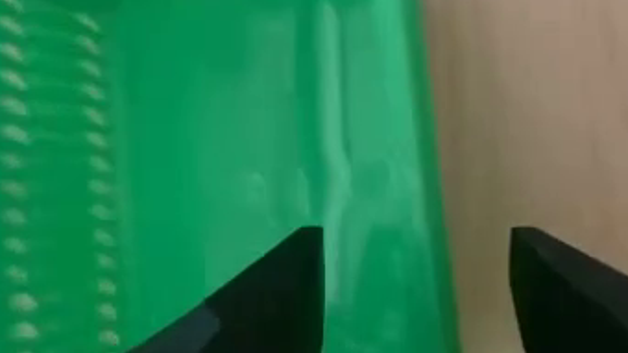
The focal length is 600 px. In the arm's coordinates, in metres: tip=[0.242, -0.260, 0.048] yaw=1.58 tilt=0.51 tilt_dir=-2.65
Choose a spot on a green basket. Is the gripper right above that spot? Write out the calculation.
Green basket: pixel (165, 108)
Going straight down, the gripper lands at: (412, 255)
Offset right in the image ≈ -0.080 m
Offset up in the image ≈ 0.039 m
Image right, in the arm's axes = (cos(yaw), sin(yaw)) = (cos(1.58), sin(1.58)) = (-0.009, 1.000)
Image up, in the arm's axes = (-sin(yaw), cos(yaw)) = (-1.000, -0.009)
Move = offset right × image right + offset up × image up = -0.080 × (-0.009, 1.000) + 0.039 × (-1.000, -0.009) = (-0.038, -0.080) m
New position = tip + move = (0.242, -0.260) + (-0.038, -0.080) = (0.204, -0.340) m
Length of the move = √((-0.038)² + (-0.080)²) = 0.089 m
Lined up (within 0.02 m)? 0.089 ≥ 0.02, so no
